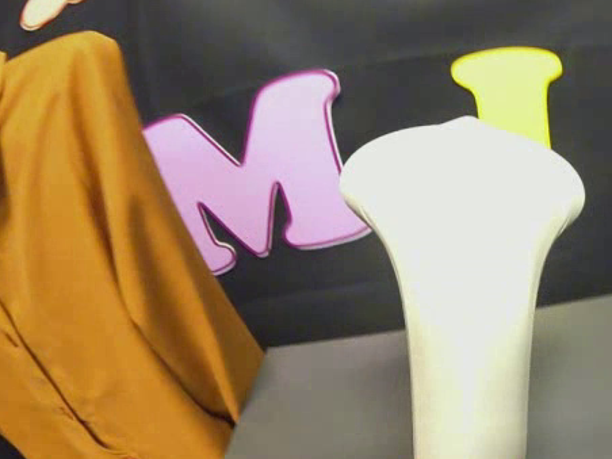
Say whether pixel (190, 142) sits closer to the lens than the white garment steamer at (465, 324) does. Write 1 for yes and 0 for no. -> 0
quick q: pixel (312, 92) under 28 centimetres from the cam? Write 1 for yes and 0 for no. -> 0
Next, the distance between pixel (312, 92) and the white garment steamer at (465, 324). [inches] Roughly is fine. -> Roughly 23 inches
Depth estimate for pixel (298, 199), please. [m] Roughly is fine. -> Roughly 0.70 metres
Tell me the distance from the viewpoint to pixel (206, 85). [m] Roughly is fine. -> Roughly 0.66 metres
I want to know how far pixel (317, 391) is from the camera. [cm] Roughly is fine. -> Roughly 36 centimetres
